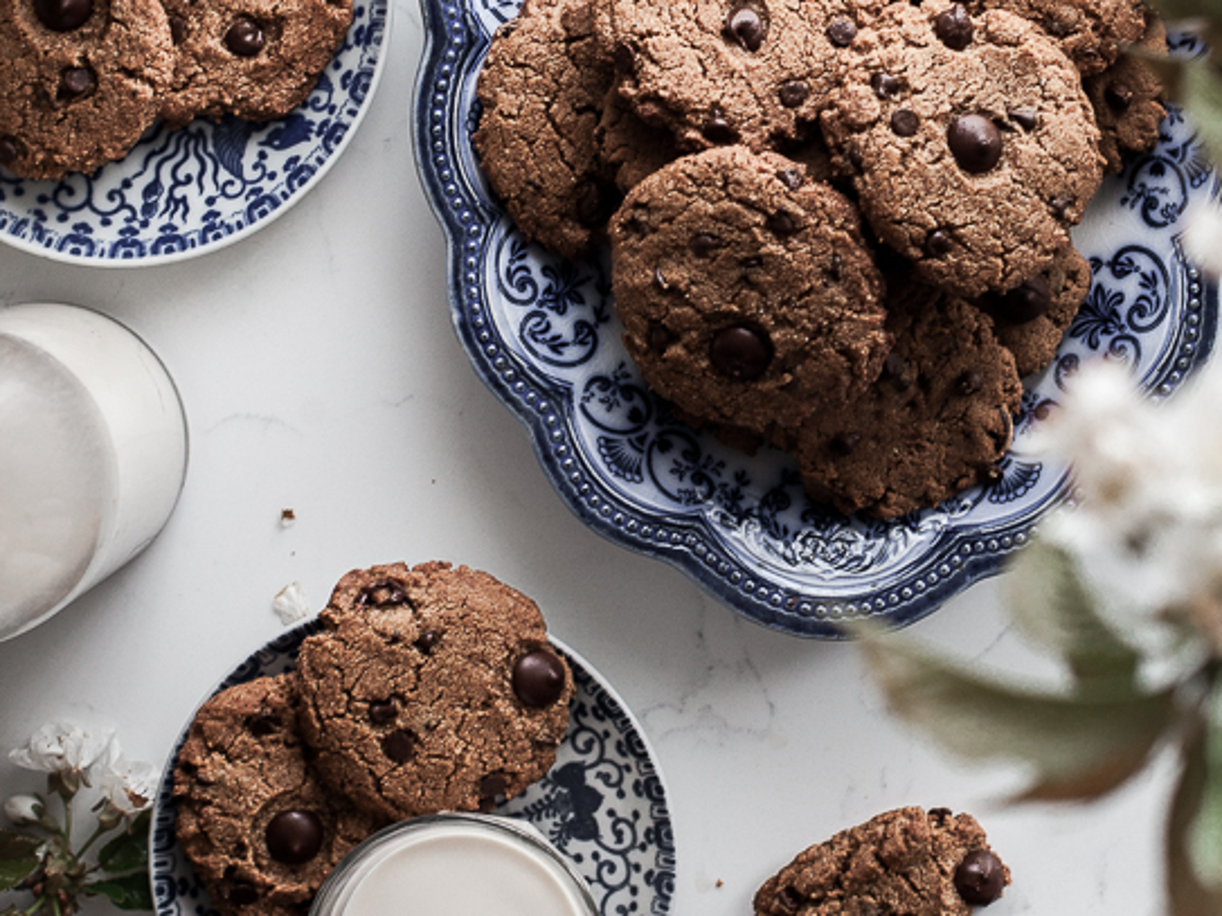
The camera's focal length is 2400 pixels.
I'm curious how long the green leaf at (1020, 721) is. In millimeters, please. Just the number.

50

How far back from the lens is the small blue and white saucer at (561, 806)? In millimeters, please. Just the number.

693

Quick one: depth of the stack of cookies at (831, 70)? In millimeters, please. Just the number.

649

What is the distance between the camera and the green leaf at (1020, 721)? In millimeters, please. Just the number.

423

